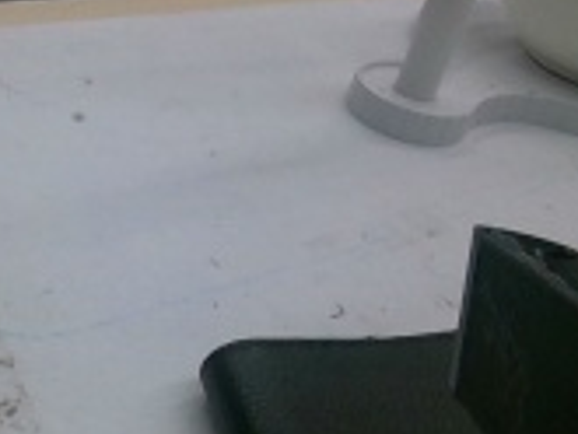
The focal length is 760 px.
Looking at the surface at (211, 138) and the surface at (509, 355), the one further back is the surface at (211, 138).
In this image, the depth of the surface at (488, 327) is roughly 4.1 inches.
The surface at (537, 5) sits 16.8 inches from the camera.
